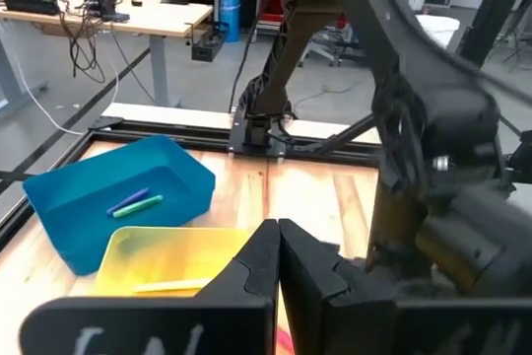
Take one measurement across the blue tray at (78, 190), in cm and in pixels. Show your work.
Physical size ≈ 26.3 cm
Edge pixels: (47, 232), (190, 156)
Apparent size = sqrt((190 - 47)^2 + (232 - 156)^2) = 162 px
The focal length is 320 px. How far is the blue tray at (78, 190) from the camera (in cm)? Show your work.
Depth = focal length * physical size / apparent size = 320 * 26.3 / 162 = 52.0 cm
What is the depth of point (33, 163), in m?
2.043
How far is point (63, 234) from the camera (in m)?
0.507
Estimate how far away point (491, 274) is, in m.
0.189
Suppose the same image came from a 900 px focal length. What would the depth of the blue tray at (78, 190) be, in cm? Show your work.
Depth = focal length * physical size / apparent size = 900 * 26.3 / 162 = 146.1 cm
